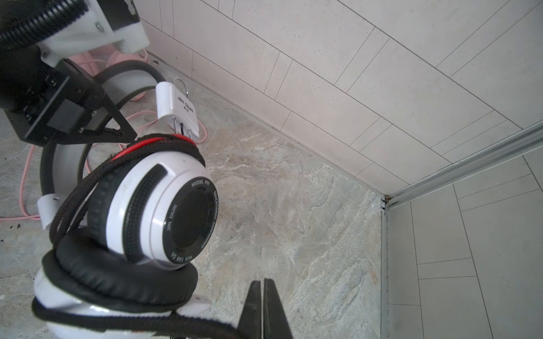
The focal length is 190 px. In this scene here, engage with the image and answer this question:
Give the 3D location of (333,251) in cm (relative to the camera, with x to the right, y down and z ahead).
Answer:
(19.3, 17.2, 50.8)

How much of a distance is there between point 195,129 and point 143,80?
78mm

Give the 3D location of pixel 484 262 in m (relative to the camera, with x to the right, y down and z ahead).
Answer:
(0.471, 0.157, 0.402)

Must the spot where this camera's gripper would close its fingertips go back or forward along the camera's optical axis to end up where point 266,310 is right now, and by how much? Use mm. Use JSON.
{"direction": "back", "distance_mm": 21}

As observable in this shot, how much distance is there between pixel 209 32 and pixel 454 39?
0.537 metres

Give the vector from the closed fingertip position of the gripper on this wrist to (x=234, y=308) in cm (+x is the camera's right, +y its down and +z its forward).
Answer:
(-5.2, 18.3, 28.4)

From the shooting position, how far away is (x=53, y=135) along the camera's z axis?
0.161 metres

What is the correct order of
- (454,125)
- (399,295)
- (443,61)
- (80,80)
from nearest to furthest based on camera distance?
(80,80) → (443,61) → (454,125) → (399,295)

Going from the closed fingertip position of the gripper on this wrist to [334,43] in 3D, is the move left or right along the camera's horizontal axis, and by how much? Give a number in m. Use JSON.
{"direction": "right", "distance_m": 0.166}

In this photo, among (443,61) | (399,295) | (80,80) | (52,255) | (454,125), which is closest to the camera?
(52,255)

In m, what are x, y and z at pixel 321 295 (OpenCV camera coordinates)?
(0.140, 0.247, 0.446)

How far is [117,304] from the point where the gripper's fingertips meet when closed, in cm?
8.4

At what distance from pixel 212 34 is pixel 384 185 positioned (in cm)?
70.3

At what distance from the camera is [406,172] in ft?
1.984

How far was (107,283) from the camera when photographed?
110 mm

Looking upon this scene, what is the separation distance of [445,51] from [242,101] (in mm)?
495

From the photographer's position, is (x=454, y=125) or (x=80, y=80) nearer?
(x=80, y=80)

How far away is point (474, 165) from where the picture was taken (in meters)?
0.482

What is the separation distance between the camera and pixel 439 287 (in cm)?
45.3

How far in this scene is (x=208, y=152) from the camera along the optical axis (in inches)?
20.04

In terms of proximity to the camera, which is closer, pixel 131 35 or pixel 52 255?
pixel 52 255

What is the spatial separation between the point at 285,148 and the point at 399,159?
34.5cm

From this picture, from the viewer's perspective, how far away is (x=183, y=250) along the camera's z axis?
0.146 metres

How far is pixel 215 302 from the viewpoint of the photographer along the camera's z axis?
37.2 cm

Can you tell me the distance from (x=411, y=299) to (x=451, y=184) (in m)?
0.316

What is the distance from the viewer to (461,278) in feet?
1.387

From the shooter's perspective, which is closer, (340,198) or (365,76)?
(365,76)
